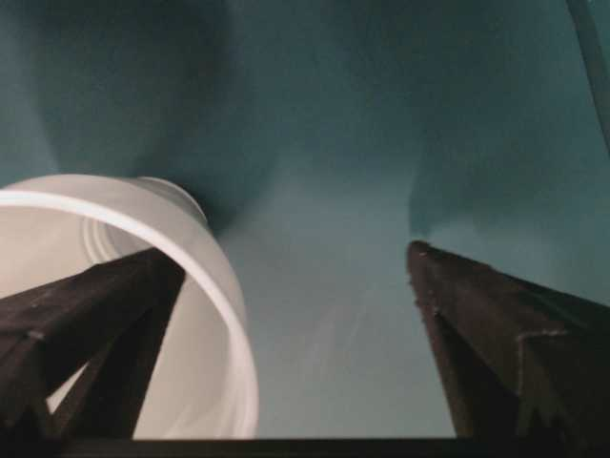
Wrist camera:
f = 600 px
Please report the distance between the lens and the spot at [559, 119]. Report lengths in centimeters. Leave out the unit.
17.1
Can you measure the spot at [559, 119] to the spot at [389, 203] (centimeters)? Leave out the unit.
5.5
What's the 3D distance the spot at [315, 63] to the spot at [524, 122] (centimeters)? Leave out the unit.
6.3
